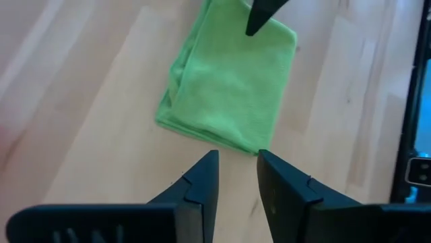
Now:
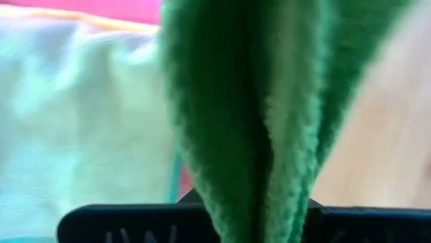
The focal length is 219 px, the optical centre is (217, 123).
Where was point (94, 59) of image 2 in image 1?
out of view
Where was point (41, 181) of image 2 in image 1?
out of view
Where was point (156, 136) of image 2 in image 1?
out of view
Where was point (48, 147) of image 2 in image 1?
out of view
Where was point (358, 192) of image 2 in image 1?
out of view
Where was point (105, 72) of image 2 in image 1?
out of view
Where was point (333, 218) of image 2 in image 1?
on the gripper
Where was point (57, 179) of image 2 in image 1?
out of view
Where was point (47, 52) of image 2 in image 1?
out of view
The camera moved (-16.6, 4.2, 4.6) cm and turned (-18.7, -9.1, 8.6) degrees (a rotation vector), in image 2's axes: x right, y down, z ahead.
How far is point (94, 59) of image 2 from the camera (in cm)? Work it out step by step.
Match in image 1: out of view, so can't triangulate
Depth: about 15.6 cm
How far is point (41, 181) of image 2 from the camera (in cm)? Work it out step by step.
Match in image 1: out of view, so can't triangulate
Depth: about 16.8 cm
